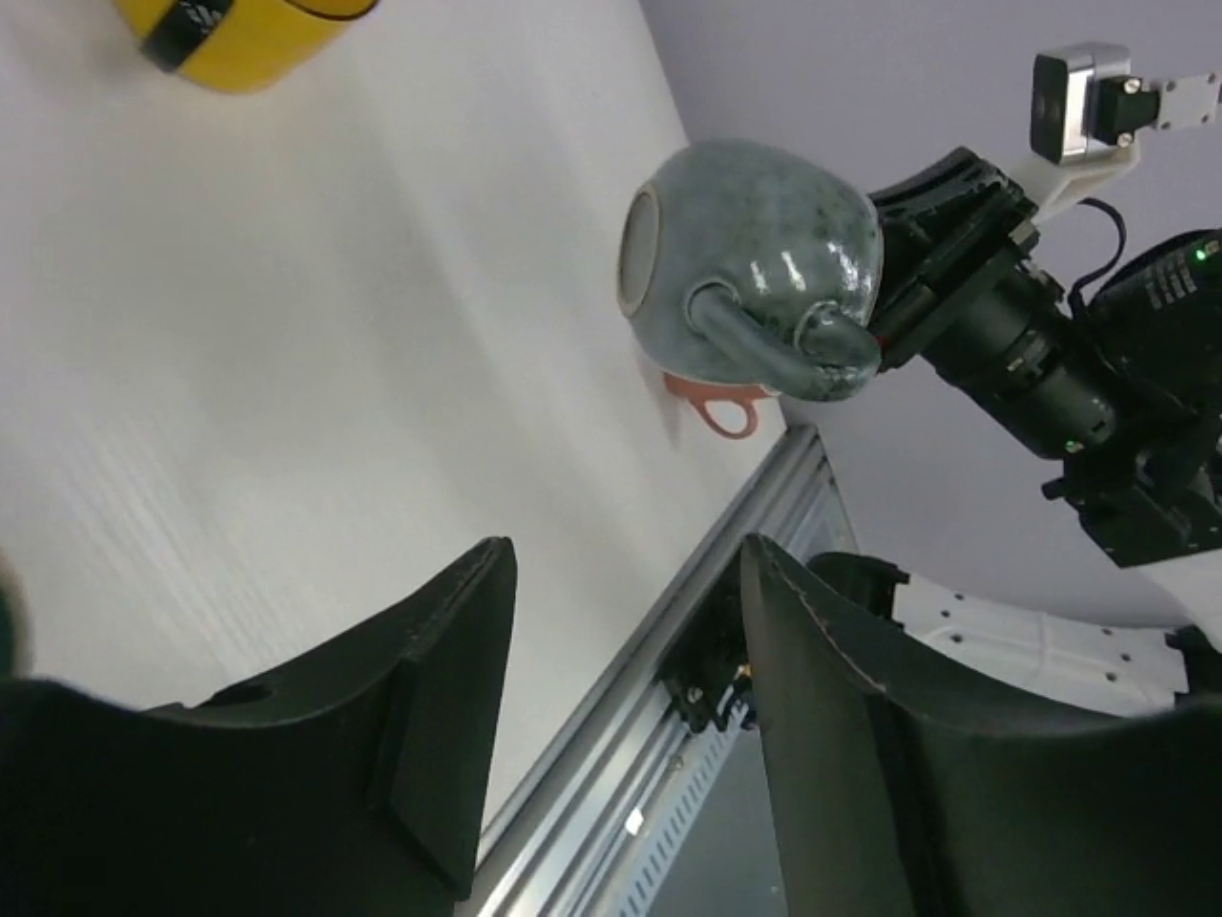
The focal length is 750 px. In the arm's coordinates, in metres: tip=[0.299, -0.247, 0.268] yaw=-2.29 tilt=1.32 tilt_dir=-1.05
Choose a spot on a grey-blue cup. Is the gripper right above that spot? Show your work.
Grey-blue cup: pixel (749, 247)
Spot straight below the gripper: (150, 617)
Gap right in the image ≈ 0.088 m
Gap up in the image ≈ 0.121 m
Image right, in the arm's axes = (cos(yaw), sin(yaw)) = (cos(-2.29), sin(-2.29)) = (-0.659, -0.752)
Image up, in the arm's axes = (-sin(yaw), cos(yaw)) = (0.752, -0.659)
Move = gap right × image right + gap up × image up = 0.088 × (-0.659, -0.752) + 0.121 × (0.752, -0.659) = (0.033, -0.146) m
New position = tip + move = (0.299, -0.247) + (0.033, -0.146) = (0.332, -0.393) m
Distance to move = √(0.033² + (-0.146)²) = 0.150 m
Lined up (within 0.02 m)? 0.150 ≥ 0.02, so no
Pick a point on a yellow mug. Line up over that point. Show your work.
Yellow mug: pixel (231, 46)
Spot straight below the gripper: (150, 617)
Gap right in the image ≈ -0.027 m (measured parallel to the ground, though from here the point appears right of the landing spot)
Gap up in the image ≈ 0.234 m
Image right, in the arm's axes = (cos(yaw), sin(yaw)) = (cos(-2.29), sin(-2.29)) = (-0.659, -0.752)
Image up, in the arm's axes = (-sin(yaw), cos(yaw)) = (0.752, -0.659)
Move = gap right × image right + gap up × image up = -0.027 × (-0.659, -0.752) + 0.234 × (0.752, -0.659) = (0.194, -0.134) m
New position = tip + move = (0.299, -0.247) + (0.194, -0.134) = (0.493, -0.381) m
Distance to move = √(0.194² + (-0.134)²) = 0.236 m
Lined up to begin with (within 0.02 m)? 0.236 ≥ 0.02, so no
